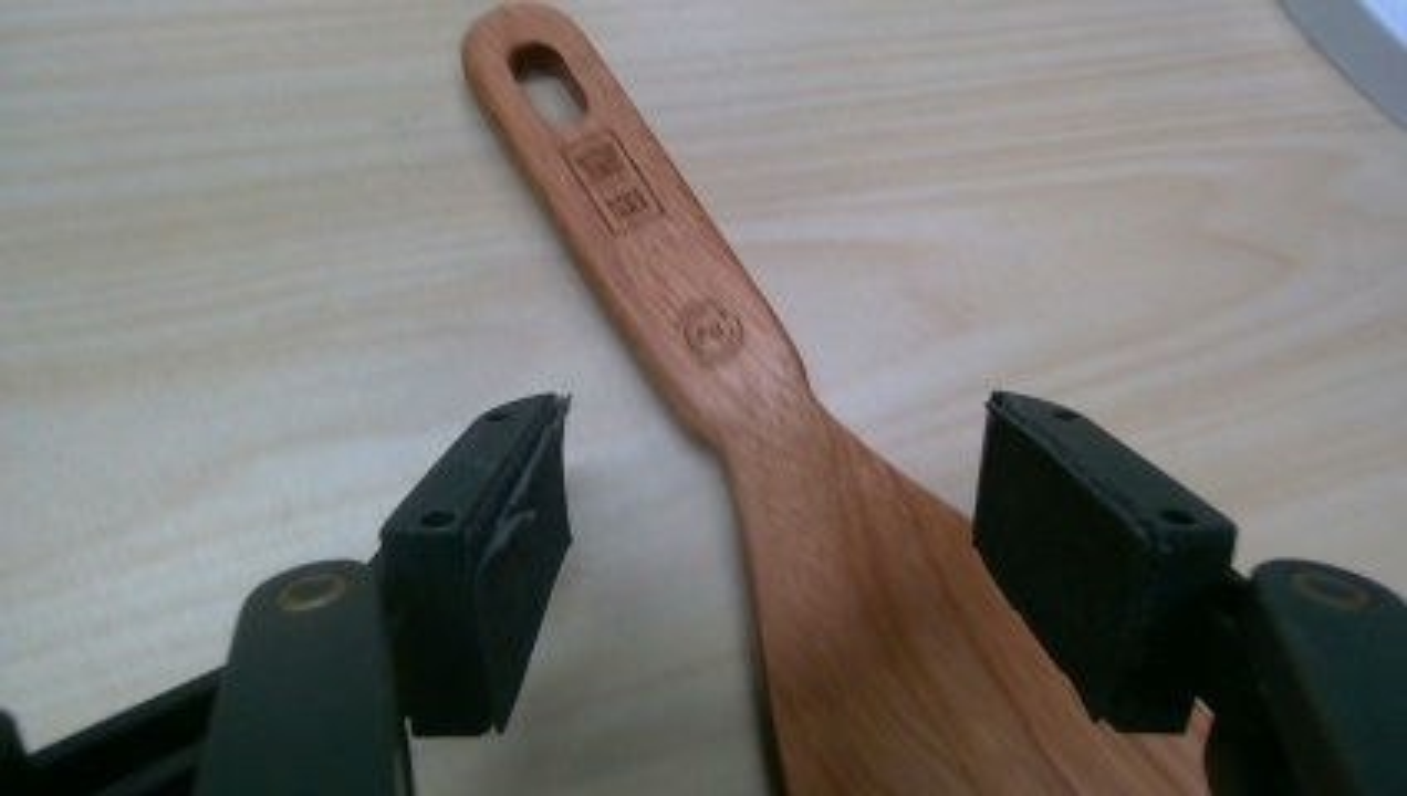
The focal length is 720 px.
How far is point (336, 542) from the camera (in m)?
0.117
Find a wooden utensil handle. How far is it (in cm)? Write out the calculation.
Position in the image: (675, 290)
Edges: (577, 253), (682, 183)
Span in the image = √((682 − 577)² + (253 − 183)²) = 126 px
Actual span ≈ 2.4 cm
Distance = focal length × actual span ÷ span in the image = 720 × 2.4 ÷ 126 = 13.7 cm
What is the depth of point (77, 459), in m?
0.116
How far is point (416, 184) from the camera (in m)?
0.136
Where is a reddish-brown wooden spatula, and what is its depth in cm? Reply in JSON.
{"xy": [924, 704], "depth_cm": 9.8}
